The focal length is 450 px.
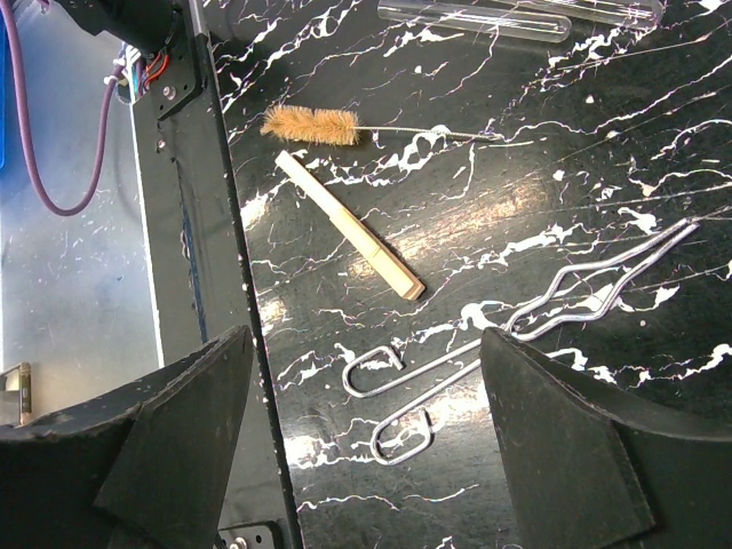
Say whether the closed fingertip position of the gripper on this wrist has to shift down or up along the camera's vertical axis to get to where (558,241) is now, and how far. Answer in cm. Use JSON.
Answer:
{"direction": "up", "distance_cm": 4.2}

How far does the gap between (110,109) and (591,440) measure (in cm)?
63.9

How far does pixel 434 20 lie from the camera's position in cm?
33.3

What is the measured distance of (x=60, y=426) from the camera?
72 millimetres

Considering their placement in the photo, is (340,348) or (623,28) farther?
(340,348)

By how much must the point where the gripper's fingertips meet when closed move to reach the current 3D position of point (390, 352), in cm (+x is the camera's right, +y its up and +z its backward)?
(1.6, -3.2, -16.4)

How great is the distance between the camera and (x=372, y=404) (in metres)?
0.320

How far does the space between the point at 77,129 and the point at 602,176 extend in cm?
62.9

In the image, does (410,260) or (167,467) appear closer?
(167,467)

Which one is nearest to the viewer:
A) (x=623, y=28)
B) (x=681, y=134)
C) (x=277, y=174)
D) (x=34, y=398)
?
(x=681, y=134)

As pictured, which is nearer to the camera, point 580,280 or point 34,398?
point 580,280

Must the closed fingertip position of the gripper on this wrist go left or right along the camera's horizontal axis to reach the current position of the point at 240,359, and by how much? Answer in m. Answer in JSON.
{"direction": "left", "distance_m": 0.037}

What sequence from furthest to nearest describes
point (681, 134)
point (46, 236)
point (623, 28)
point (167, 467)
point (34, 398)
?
1. point (46, 236)
2. point (34, 398)
3. point (623, 28)
4. point (681, 134)
5. point (167, 467)

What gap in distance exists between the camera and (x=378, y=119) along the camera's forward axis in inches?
13.67

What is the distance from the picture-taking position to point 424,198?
1.046 ft

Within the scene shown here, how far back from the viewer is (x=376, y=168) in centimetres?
34.3

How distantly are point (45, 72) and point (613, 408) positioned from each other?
0.846 metres

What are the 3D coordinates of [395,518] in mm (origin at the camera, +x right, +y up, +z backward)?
(17, -162, -301)

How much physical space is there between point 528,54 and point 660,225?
0.140 m

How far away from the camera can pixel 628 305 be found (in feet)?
0.811

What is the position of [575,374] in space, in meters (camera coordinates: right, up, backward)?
(0.046, -0.021, -0.100)

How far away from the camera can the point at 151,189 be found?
1.575ft

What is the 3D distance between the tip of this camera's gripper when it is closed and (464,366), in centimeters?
15.8

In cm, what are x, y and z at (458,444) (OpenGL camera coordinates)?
(5.6, -10.6, -28.6)

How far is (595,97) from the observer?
269 millimetres

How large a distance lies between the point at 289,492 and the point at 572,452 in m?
0.314

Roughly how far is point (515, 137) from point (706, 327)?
0.155 metres
